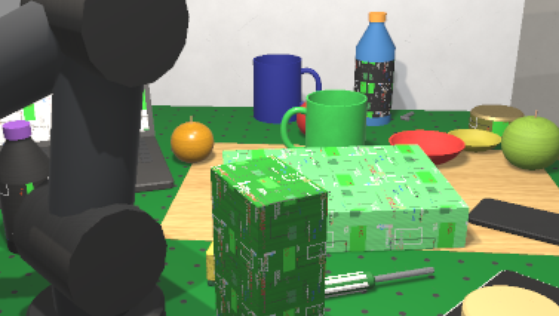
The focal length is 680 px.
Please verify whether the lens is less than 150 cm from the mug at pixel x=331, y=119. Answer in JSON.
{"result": true}
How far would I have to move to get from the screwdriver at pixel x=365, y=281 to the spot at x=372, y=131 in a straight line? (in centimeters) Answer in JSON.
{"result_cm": 51.3}
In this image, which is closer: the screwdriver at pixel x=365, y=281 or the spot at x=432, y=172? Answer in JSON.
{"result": "screwdriver at pixel x=365, y=281"}
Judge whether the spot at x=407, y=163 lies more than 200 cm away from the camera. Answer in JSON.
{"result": false}
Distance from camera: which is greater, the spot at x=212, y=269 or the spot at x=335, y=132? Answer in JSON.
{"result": "spot at x=335, y=132"}
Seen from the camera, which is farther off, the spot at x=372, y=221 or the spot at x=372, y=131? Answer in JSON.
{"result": "spot at x=372, y=131"}
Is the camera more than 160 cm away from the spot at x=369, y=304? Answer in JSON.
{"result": false}
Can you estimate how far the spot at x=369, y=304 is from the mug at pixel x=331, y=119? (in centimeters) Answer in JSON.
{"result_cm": 34.1}
